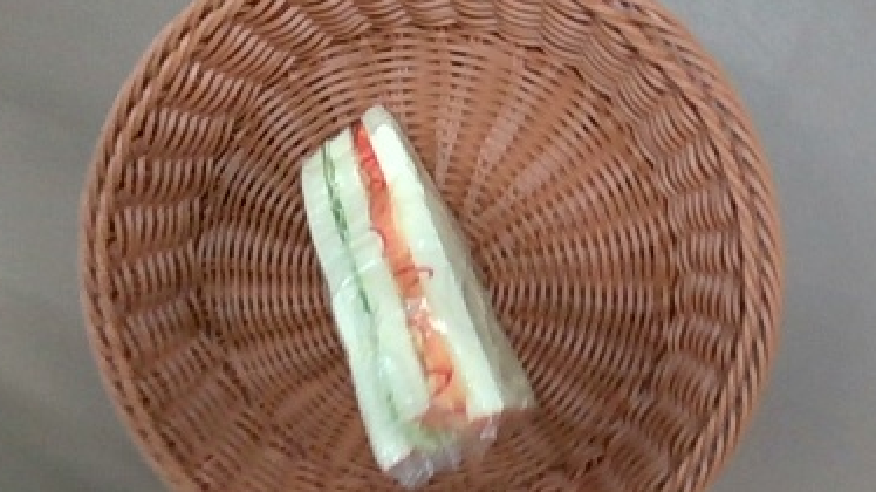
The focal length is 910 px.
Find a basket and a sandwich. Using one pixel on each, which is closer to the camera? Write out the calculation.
Basket: at (687, 219), depth: about 39.4 cm
Sandwich: at (406, 305), depth: about 33.3 cm
Compare the depths: 33.3 < 39.4
Answer: sandwich
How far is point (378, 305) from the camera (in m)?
0.338
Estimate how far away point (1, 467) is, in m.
0.482
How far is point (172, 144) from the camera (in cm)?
38.8
